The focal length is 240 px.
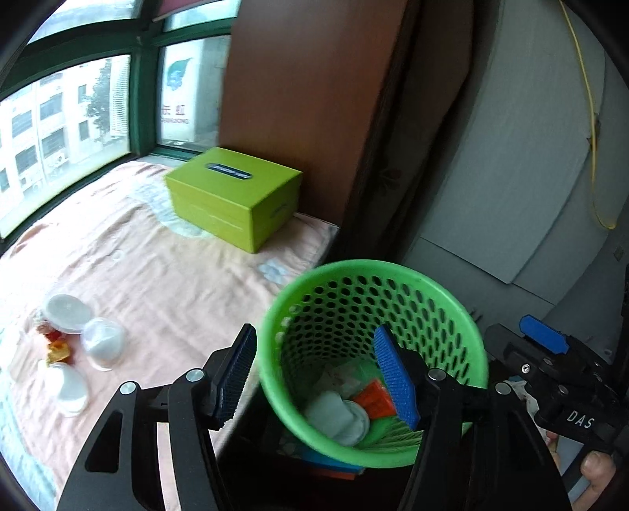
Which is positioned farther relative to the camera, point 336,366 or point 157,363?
point 336,366

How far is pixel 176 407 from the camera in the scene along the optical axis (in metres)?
0.056

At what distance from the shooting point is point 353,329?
0.413 meters

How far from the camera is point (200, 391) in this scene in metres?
0.067

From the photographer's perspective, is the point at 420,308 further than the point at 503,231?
No

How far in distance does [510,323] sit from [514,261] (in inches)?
12.07

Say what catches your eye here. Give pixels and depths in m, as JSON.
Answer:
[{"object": "peach bedspread", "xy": [157, 256], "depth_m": 0.328}]

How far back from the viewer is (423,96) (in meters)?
0.482

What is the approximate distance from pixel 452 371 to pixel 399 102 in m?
0.644

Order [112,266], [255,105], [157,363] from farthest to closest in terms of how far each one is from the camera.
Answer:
[255,105], [112,266], [157,363]

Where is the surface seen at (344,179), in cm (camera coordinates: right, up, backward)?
(5.4, 15.5, -40.3)

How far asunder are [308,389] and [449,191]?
570 mm

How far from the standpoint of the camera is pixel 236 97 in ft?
1.175

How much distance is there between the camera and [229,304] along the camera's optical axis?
293mm

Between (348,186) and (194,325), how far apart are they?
331mm

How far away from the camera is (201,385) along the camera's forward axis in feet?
0.225

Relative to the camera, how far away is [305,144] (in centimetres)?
38.6

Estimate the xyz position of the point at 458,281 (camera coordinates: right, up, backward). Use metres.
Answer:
(0.472, -0.045, -0.687)
